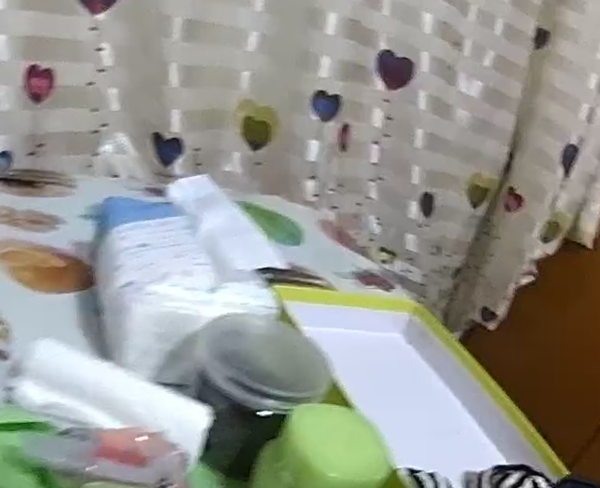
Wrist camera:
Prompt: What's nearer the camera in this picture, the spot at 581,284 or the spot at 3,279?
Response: The spot at 3,279 is in front.

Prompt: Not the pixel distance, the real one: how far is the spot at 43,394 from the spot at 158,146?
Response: ~548 mm

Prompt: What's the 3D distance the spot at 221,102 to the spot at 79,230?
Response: Looks like 373 mm.

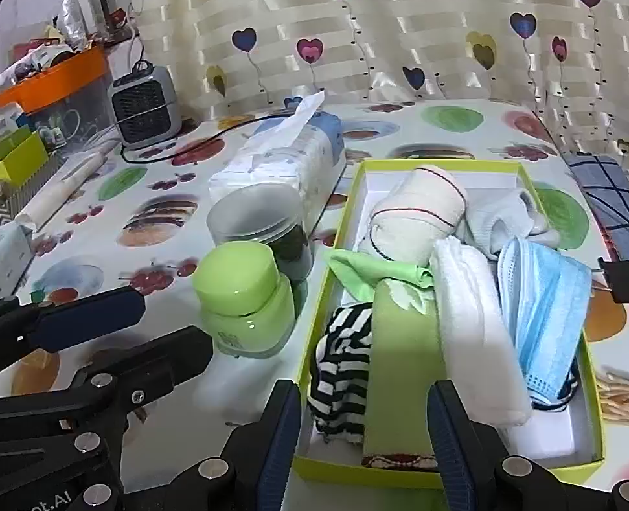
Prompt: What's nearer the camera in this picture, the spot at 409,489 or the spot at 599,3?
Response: The spot at 409,489 is in front.

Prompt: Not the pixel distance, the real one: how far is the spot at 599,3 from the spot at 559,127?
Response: ~280 mm

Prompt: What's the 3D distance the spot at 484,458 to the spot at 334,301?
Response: Looks like 183 mm.

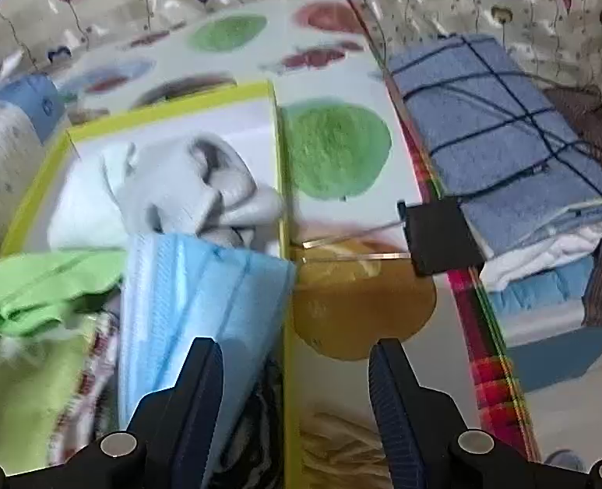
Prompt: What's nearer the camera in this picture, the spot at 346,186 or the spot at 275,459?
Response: The spot at 275,459 is in front.

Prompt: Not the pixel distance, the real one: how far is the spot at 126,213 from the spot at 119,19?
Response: ~576 mm

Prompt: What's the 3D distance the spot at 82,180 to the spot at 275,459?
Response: Looks like 169 mm.

